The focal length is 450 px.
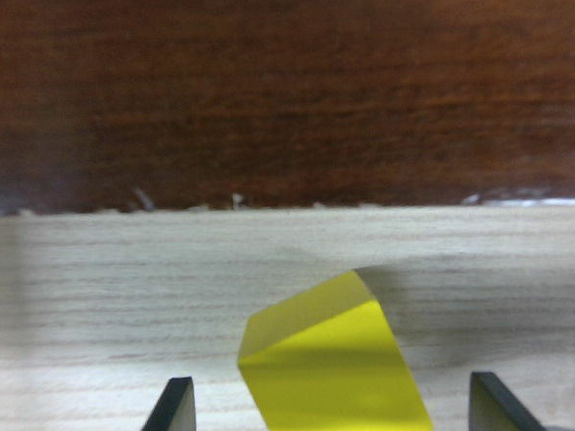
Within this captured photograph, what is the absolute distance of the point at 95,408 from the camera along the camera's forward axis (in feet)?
0.63

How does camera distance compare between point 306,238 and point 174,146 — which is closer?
point 174,146

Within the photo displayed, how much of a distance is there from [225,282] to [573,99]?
0.14 m

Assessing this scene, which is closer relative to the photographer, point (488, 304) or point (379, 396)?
point (379, 396)

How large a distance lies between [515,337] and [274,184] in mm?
148

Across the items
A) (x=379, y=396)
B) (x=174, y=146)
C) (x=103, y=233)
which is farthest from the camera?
(x=103, y=233)

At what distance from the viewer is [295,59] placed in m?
0.10

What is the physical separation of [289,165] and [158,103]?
0.03 meters

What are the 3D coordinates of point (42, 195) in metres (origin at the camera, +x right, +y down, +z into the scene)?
(-0.053, -0.004, 0.099)

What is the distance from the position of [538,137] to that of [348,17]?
0.162 feet

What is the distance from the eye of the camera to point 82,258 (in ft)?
0.61

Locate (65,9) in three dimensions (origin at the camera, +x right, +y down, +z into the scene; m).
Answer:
(-0.047, -0.044, 0.097)

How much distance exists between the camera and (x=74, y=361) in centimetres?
19.0

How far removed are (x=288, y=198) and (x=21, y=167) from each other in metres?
0.06

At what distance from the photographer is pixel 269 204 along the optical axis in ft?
0.33

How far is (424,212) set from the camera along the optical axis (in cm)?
18.6

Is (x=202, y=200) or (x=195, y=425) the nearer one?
(x=202, y=200)

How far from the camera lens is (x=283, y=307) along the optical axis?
0.586 feet

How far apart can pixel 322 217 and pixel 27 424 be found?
0.505ft

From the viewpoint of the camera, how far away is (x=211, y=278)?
18.8 cm

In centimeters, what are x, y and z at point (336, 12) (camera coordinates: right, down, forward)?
(1.1, -4.4, 9.8)

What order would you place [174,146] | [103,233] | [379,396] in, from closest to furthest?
[174,146]
[379,396]
[103,233]

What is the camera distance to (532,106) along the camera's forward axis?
0.325 feet
